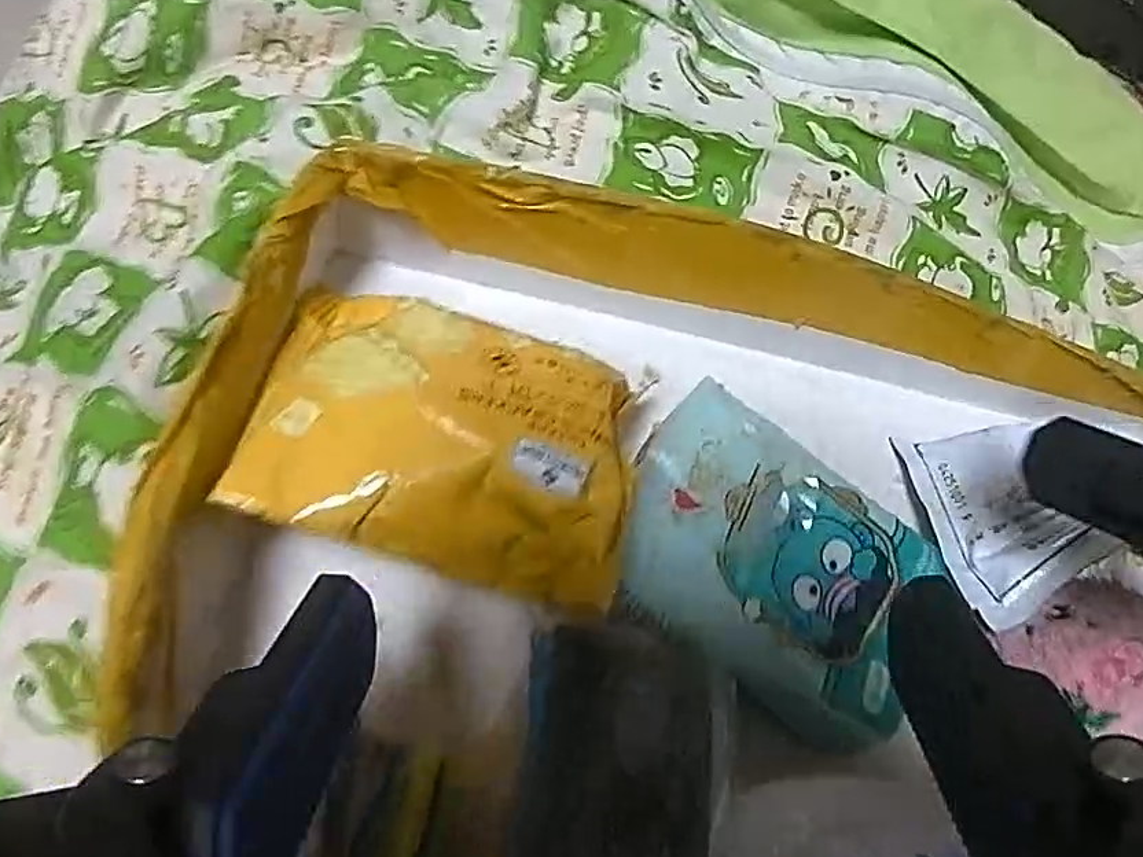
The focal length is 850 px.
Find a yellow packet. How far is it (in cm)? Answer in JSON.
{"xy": [432, 447], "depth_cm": 13.9}
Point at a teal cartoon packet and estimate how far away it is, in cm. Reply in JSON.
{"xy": [774, 551], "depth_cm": 17.3}
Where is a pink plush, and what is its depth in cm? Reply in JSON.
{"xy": [1105, 644], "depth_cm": 16.1}
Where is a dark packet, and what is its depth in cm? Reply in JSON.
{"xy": [612, 824], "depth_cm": 12.2}
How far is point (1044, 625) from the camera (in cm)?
17.3
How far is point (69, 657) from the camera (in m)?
0.12
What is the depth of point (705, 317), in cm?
21.4
